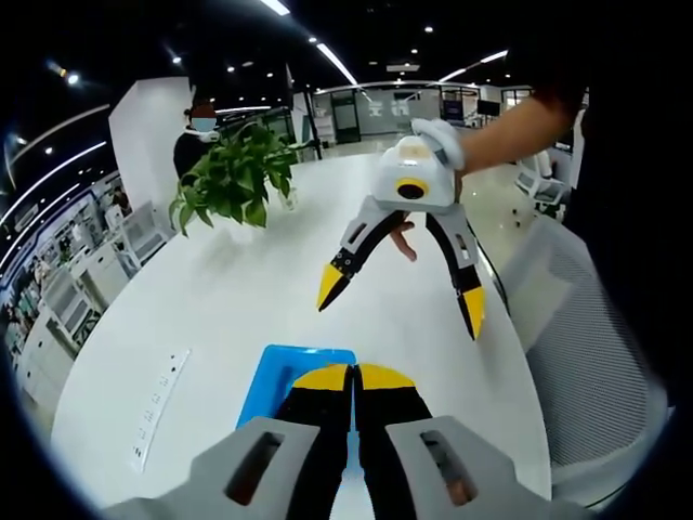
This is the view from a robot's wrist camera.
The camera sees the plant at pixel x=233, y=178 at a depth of 47 cm.
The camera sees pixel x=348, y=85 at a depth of 470 cm.
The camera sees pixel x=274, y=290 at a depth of 46 cm.
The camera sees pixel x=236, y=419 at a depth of 23 cm.
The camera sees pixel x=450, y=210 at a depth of 21 cm.
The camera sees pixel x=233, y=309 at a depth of 42 cm.
